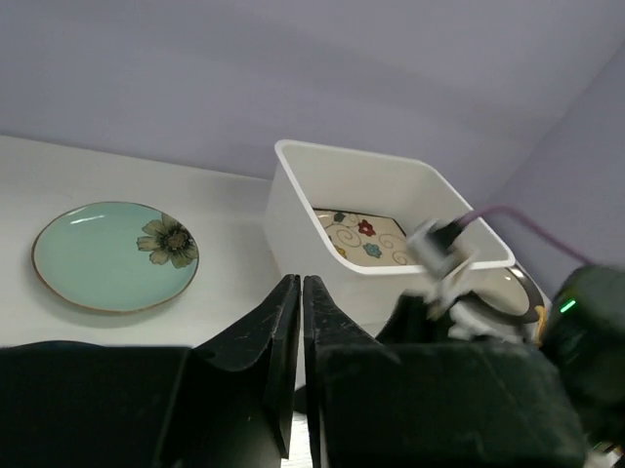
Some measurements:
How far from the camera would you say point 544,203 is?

92 cm

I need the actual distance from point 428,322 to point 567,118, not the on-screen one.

87 cm

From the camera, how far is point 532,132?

91 cm

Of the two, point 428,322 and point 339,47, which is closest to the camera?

point 428,322

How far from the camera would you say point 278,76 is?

65 cm

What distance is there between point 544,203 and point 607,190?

14 cm

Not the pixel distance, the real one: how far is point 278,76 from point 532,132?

64 cm

